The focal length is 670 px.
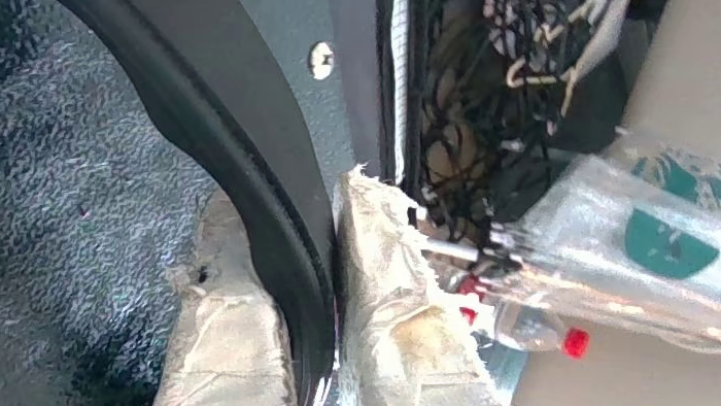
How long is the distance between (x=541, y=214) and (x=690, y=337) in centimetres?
17.5

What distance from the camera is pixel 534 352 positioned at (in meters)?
0.804

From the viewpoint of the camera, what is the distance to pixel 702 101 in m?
0.830

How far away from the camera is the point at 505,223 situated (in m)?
0.747

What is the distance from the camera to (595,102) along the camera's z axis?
3.087 ft

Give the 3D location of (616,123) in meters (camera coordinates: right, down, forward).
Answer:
(0.315, -0.099, 0.913)

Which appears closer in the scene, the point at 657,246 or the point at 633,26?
the point at 657,246

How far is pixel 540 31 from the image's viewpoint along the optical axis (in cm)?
77.2

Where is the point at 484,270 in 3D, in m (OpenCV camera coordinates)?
(0.124, 0.071, 0.723)

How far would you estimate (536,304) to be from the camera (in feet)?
2.403

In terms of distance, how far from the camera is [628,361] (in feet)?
2.507

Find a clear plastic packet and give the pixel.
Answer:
(696, 261)

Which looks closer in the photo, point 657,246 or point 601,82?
point 657,246

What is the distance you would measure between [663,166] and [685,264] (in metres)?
0.165

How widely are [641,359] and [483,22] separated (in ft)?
1.298

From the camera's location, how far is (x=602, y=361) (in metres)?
0.777

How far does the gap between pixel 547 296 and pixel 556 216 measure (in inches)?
3.23
